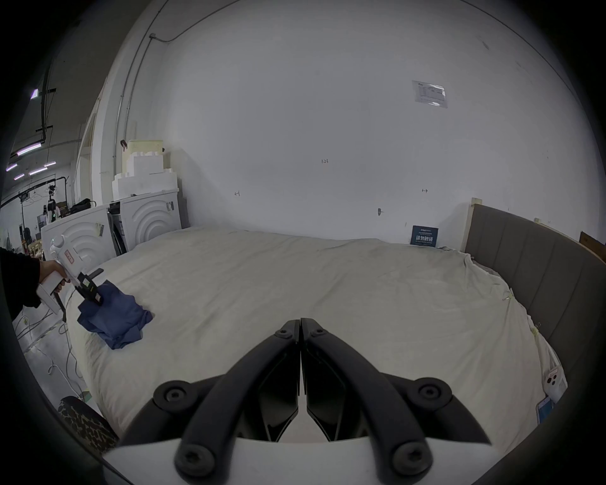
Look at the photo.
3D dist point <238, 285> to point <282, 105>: 1.10 m
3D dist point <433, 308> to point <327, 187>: 0.85 m
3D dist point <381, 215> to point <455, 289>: 0.63 m
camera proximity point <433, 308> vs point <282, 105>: point <433, 308>
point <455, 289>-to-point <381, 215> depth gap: 0.53 m
